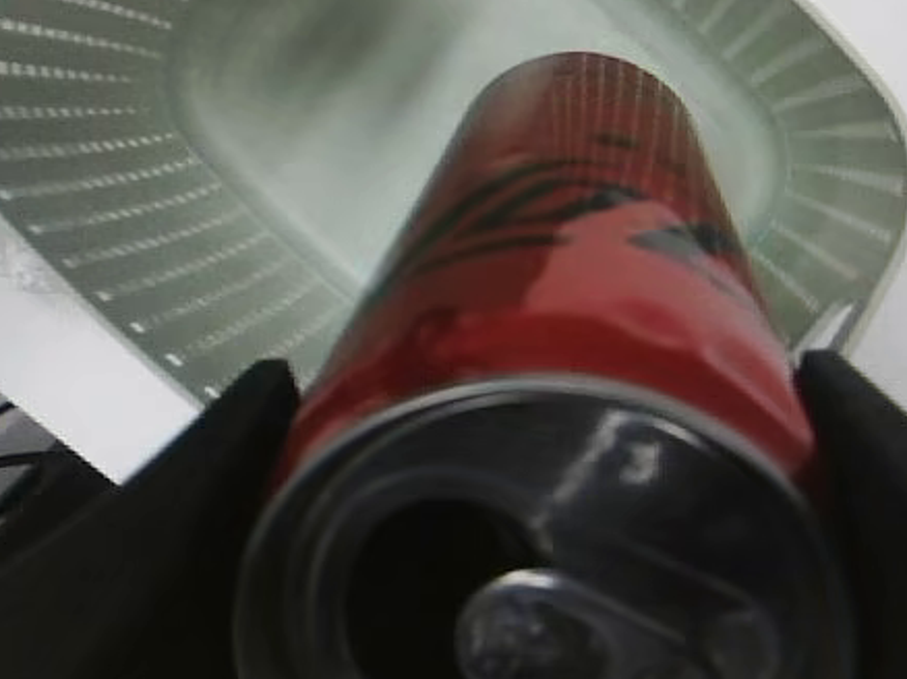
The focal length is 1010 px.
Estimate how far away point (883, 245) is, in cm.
24.4
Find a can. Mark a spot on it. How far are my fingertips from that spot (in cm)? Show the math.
Where the fingertips would meet: pixel (547, 438), depth: about 12.1 cm
Can: pixel (537, 543), depth: about 8.9 cm
Forward = object depth - fingertip depth = 8.9 - 12.1 = -3.2 cm
Right of the fingertips: about -0.1 cm
Down from the fingertips: about 0.2 cm
Distance = sqrt(forward^2 + right^2 + down^2) = sqrt((-3.2)^2 + (-0.1)^2 + 0.2^2) = 3.2 cm
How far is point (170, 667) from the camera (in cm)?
7.6
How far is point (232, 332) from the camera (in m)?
0.298
